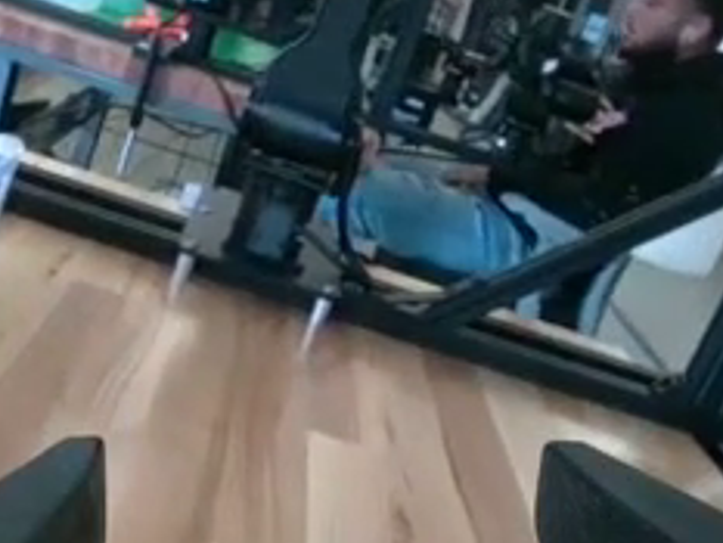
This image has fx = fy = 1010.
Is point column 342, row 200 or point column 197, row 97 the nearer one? Point column 342, row 200.
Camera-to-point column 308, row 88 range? 0.715 m.
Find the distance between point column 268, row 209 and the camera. 0.745 m.
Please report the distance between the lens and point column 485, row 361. 0.782 m.
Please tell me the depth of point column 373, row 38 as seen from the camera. 0.719 m.
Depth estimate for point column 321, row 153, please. 0.722 m.
